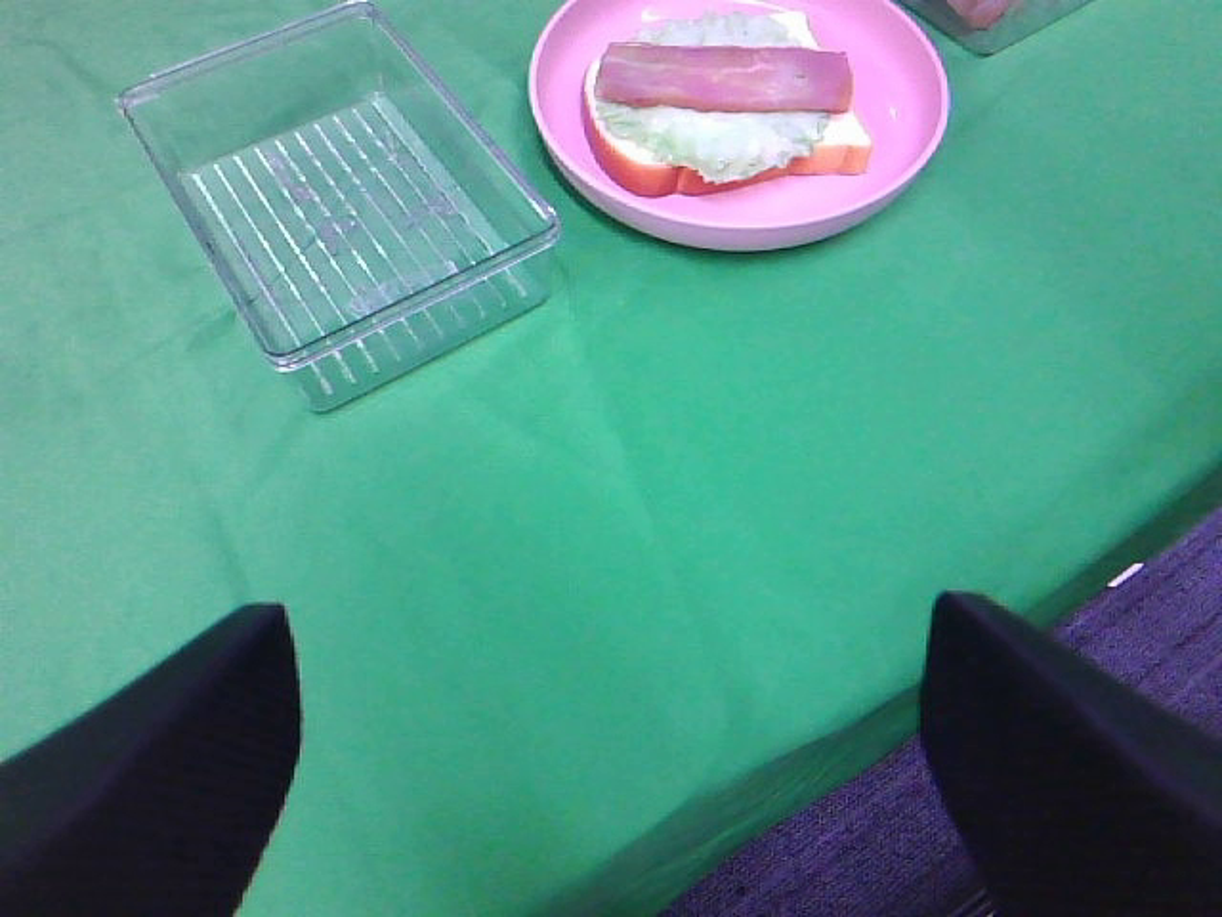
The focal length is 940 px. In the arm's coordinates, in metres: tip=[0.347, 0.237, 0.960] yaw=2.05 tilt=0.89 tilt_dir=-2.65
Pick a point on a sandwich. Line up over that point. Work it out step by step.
Sandwich: at (711, 104)
Where the gripper would land: (591, 854)
Offset right in the image: about 0.053 m
Offset up in the image: about 0.336 m
Image right, in the arm's axes = (cos(yaw), sin(yaw)) = (cos(2.05), sin(2.05)) = (-0.461, 0.887)
Image up, in the arm's axes = (-sin(yaw), cos(yaw)) = (-0.887, -0.461)
Move = offset right * image right + offset up * image up = 0.053 * (-0.461, 0.887) + 0.336 * (-0.887, -0.461) = (-0.322, -0.108) m
Goal = tip + move = (0.347, 0.237) + (-0.322, -0.108) = (0.025, 0.129) m
Length of the move = sqrt((-0.322)^2 + (-0.108)^2) = 0.340 m
Lined up before the move (within 0.02 m)? 0.340 >= 0.02, so no
